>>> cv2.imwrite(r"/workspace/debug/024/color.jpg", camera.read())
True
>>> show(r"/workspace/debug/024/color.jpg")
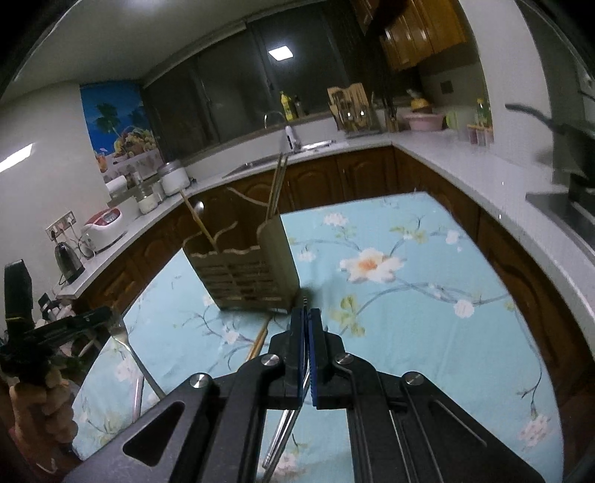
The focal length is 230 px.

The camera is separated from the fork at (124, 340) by 0.2 m.
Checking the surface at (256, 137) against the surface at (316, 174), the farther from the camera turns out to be the surface at (256, 137).
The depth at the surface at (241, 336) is 0.3 m.
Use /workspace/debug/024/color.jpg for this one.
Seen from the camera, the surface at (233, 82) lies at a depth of 1.6 m.
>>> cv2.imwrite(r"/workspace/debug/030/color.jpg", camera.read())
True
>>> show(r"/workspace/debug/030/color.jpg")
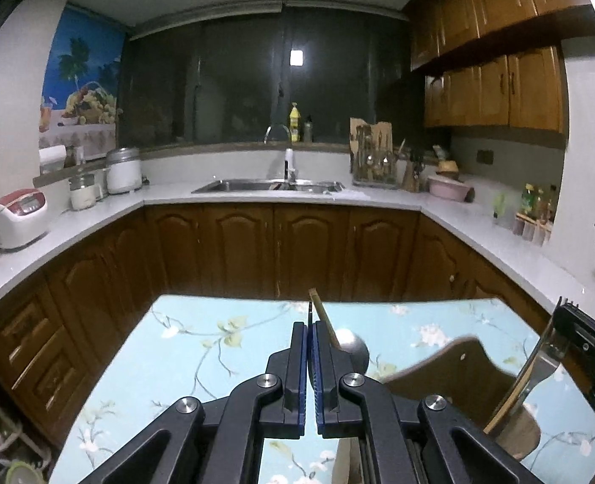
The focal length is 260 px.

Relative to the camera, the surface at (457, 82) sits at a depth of 1.1 m.
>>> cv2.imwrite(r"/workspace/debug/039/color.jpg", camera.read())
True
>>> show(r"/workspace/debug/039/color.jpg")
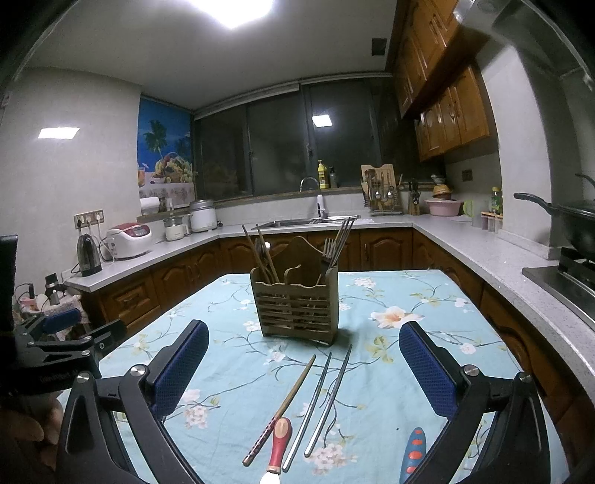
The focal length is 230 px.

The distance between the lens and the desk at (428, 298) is 0.5 m.
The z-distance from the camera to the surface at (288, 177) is 2.2 m.
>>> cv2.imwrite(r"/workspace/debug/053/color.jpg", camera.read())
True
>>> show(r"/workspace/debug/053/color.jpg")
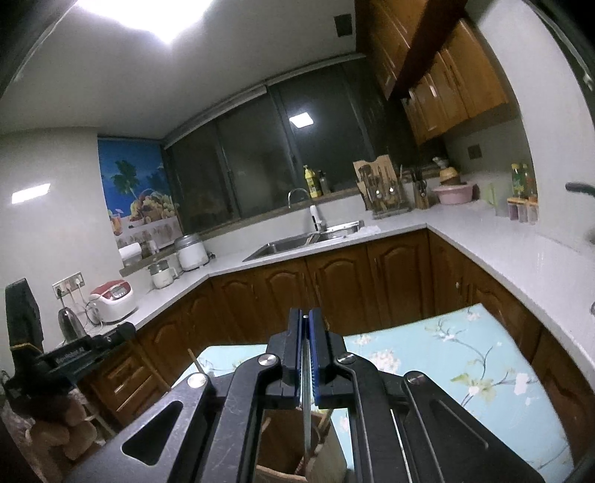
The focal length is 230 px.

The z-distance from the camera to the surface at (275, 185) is 2.0 m.
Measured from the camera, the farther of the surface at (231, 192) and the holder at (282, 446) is the surface at (231, 192).
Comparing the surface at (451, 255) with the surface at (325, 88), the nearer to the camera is the surface at (451, 255).
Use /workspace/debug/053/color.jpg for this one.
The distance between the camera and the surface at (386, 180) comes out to 1.4 m.
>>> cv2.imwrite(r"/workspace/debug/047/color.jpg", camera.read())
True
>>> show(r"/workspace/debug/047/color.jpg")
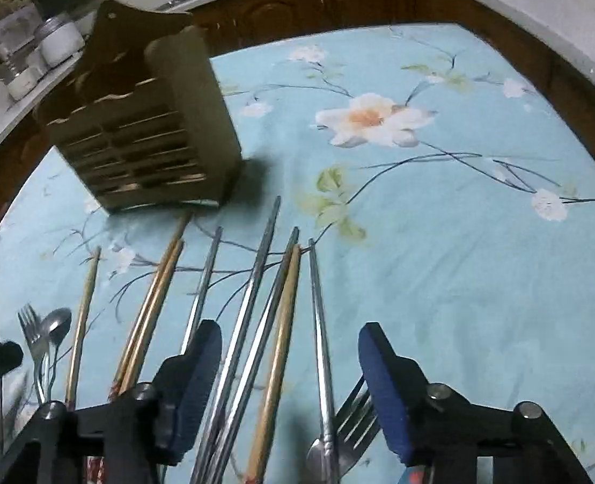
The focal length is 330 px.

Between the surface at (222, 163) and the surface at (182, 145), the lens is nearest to the surface at (182, 145).
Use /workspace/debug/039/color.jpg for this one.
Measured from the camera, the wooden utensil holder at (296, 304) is 0.4 m away.
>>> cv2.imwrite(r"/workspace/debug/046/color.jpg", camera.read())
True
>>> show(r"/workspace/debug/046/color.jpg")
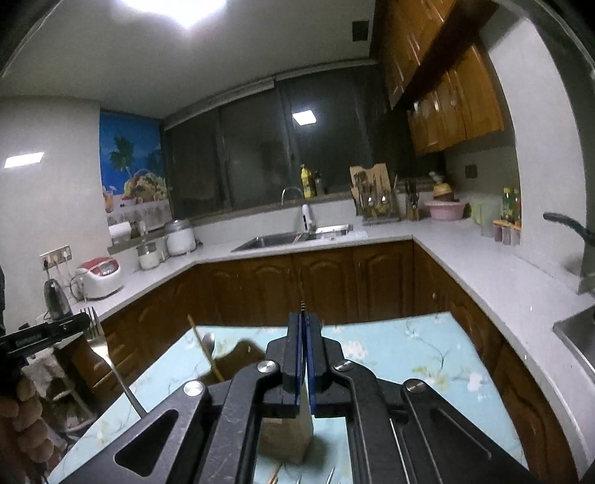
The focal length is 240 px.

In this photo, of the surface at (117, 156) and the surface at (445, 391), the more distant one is the surface at (117, 156).
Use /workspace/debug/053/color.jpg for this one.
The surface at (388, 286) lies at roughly 1.3 m from the camera.
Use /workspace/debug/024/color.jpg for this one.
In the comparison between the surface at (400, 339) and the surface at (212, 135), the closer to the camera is the surface at (400, 339).
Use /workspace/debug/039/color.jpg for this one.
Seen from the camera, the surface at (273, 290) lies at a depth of 0.4 m.
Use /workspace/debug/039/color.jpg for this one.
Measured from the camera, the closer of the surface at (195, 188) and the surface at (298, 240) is the surface at (298, 240).
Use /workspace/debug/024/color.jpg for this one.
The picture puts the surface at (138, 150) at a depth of 1.7 m.
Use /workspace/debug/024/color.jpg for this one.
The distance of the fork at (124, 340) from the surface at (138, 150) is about 2.3 m.
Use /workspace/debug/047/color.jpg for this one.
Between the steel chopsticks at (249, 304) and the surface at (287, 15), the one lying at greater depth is the surface at (287, 15).
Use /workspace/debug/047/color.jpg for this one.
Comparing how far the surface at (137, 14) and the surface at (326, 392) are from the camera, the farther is the surface at (137, 14).
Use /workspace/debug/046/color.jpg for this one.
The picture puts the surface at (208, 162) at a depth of 2.2 m.
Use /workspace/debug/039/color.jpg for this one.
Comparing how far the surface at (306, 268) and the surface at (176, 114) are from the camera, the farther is the surface at (176, 114).
